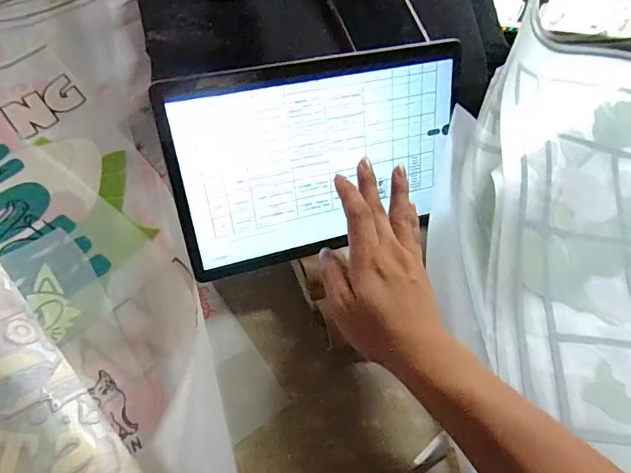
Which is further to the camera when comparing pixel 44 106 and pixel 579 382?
pixel 44 106

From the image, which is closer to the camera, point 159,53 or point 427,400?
point 427,400

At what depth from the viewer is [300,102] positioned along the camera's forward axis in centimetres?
36.0

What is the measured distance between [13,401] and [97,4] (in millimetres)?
504

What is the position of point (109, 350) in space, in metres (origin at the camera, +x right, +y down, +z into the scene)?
(-0.175, 0.097, 0.395)

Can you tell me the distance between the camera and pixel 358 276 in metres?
0.34

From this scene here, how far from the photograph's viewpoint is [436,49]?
14.74 inches

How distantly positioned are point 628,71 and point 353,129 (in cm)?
37.8

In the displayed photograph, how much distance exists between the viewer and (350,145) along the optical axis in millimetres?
385

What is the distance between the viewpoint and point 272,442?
366 millimetres

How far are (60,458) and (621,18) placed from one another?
733mm

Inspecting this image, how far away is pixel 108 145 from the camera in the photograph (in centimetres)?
49.8

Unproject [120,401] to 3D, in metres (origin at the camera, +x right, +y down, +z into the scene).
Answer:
(-0.156, 0.133, 0.373)

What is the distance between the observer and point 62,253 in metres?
0.44

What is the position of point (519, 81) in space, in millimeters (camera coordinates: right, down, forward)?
(215, -164, 490)

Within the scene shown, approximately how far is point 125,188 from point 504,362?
0.40 metres

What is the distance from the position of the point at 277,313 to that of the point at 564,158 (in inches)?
12.64

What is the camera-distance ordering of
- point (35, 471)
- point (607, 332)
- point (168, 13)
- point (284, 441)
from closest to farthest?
point (35, 471) → point (284, 441) → point (607, 332) → point (168, 13)

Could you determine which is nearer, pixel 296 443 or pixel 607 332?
pixel 296 443

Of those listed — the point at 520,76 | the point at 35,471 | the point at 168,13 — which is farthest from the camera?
the point at 168,13

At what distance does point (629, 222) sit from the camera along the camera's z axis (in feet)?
1.53

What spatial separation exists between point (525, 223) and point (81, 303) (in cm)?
41.9

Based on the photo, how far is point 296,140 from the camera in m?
0.37
